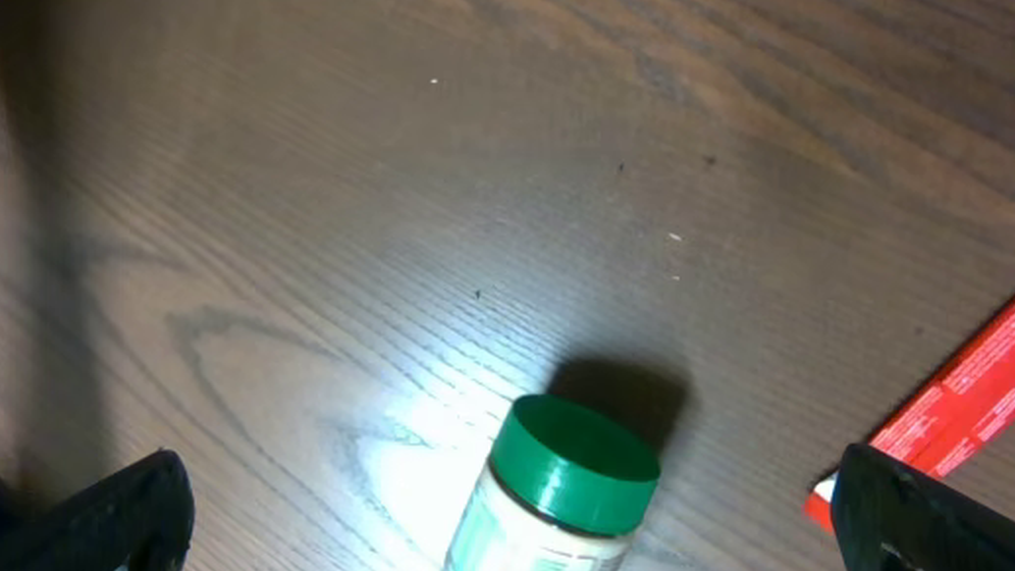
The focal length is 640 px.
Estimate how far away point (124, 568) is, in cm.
8.2
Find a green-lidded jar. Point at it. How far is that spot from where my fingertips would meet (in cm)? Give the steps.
Where the fingertips would meet: at (499, 508), depth ≈ 9.5 cm
Green-lidded jar: at (570, 479), depth ≈ 23.1 cm
Ahead = object depth - fingertip depth = 23.1 - 9.5 = 13.6 cm
Right of the fingertips ≈ 2.6 cm
Down from the fingertips ≈ 4.0 cm
Distance = √(ahead² + right² + down²) = √(13.6² + 2.6² + 4.0²) = 14.4 cm
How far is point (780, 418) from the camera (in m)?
0.270
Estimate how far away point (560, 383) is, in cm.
29.7
